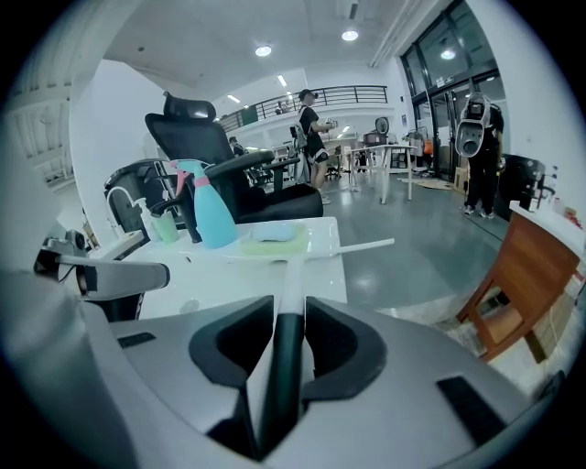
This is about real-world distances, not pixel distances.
Measured point to point, the spot at pixel [171, 255] and the spot at pixel [351, 256] are ninety-six centimetres apart.
The distance separating the spot at pixel [237, 114] and the spot at pixel [287, 332] is roughly six hundred fifty-eight centimetres.
The distance from the camera to the spot at pixel [237, 114] comes out to four hundred twenty-four centimetres.
The spot at pixel [372, 124] has a depth from the camera of three hundred eighty-two centimetres.
The estimated depth of the spot at pixel [200, 261] from the camera is twenty-five centimetres.
Of the spot at pixel [171, 255] and the spot at pixel [351, 256], the one farther from the camera is the spot at pixel [351, 256].
